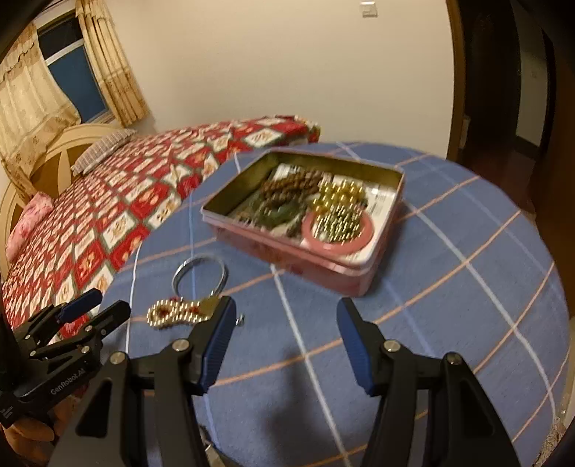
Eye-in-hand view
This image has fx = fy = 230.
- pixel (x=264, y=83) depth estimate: 138.8 cm
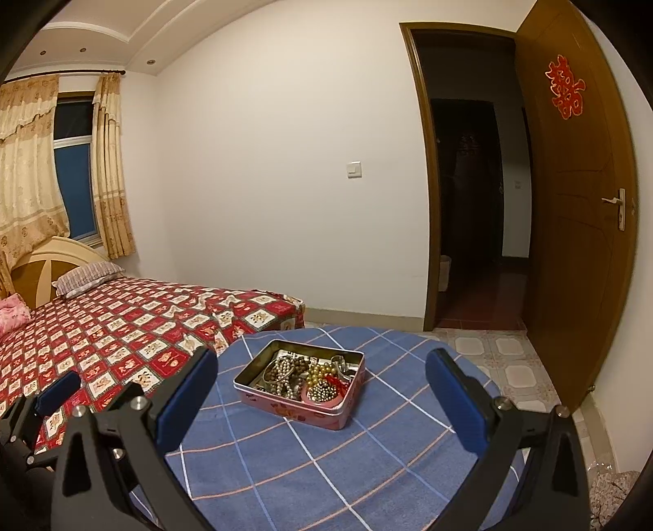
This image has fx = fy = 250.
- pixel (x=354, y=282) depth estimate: 165.2 cm
